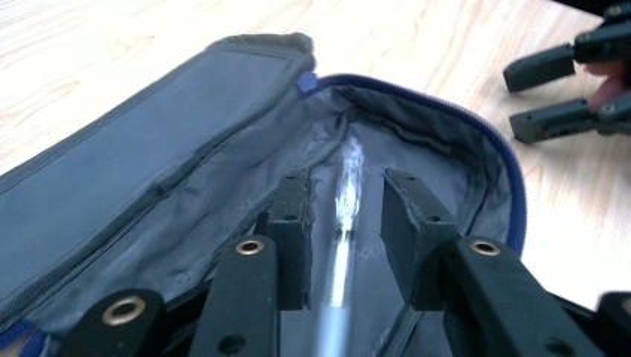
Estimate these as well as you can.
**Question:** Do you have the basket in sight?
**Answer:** No.

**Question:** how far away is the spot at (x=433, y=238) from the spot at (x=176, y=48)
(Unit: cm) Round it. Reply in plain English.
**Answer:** It's about 25 centimeters.

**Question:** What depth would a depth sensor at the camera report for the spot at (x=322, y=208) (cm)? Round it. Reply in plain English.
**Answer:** It's roughly 17 centimeters from the lens.

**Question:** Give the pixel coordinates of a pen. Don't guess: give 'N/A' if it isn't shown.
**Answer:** (x=346, y=185)

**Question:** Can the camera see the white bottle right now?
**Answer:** No.

